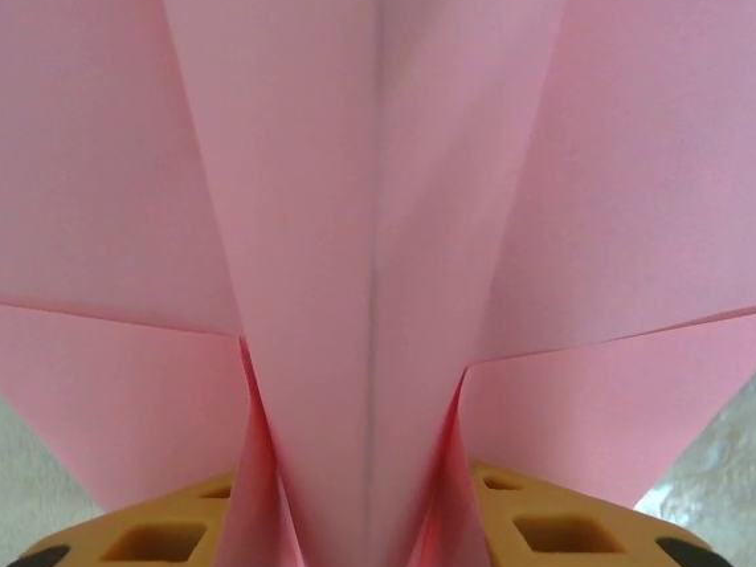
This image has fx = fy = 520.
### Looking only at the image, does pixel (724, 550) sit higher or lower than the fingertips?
lower

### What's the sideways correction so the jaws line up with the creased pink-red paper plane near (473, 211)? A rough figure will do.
0.02 m right

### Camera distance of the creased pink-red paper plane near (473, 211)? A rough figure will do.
0.08 m

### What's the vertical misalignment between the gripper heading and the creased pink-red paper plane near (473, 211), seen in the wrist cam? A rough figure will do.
0.05 m up

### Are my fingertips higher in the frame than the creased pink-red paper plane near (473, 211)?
no

